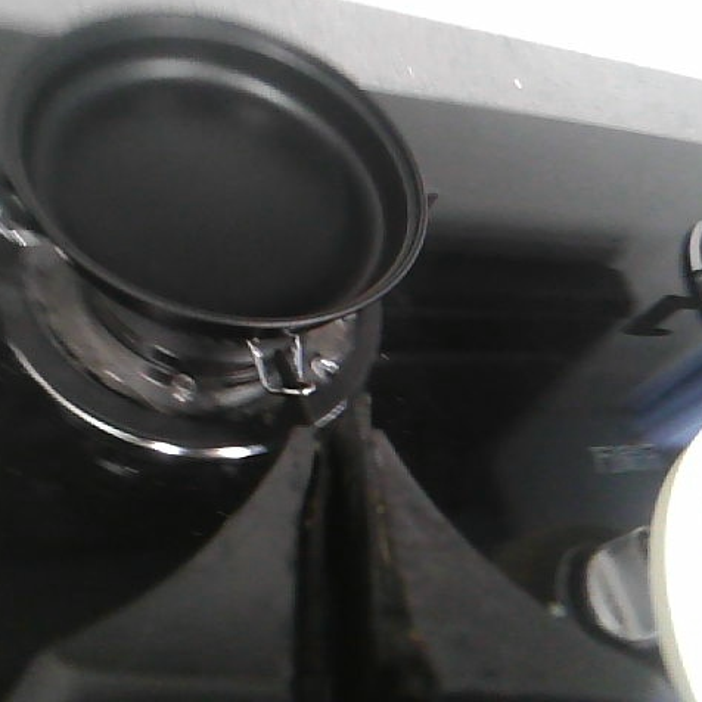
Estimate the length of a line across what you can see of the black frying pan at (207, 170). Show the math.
Real size ≈ 16.5 cm
Opposite edges: (6, 155), (422, 189)
Size in pixels = √((422 - 6)² + (189 - 155)²) = 417 px
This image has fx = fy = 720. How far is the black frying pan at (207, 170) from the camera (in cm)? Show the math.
Distance from the camera = focal length × real size / size in pixels = 720 × 16.5 / 417 = 28.5 cm
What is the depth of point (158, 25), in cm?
31.5
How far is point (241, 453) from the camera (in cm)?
30.6
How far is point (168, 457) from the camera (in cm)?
29.7
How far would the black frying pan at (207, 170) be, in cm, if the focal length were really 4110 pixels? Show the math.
Distance from the camera = focal length × real size / size in pixels = 4110 × 16.5 / 417 = 162.6 cm
